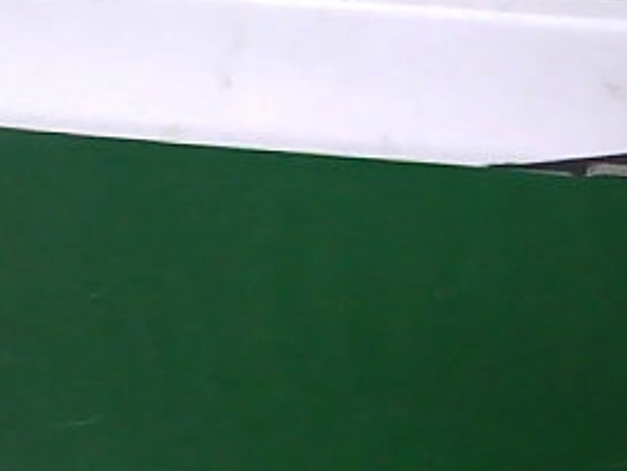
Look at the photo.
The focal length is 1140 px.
How much distance separates the camera from point (472, 149) in centimetres? Answer in a sentence.

Looking through the camera, point (472, 149) is about 47.8 cm away.

How much distance separates the camera from point (145, 165) in centimetres? Answer in a sentence.

Looking through the camera, point (145, 165) is about 38.8 cm away.

How much distance separates the camera from point (358, 233) in centimetres? Answer in a sentence.

Looking through the camera, point (358, 233) is about 36.7 cm away.

How much distance separates the camera from point (210, 19) in centimetres? Answer in a sentence.

Looking through the camera, point (210, 19) is about 53.6 cm away.

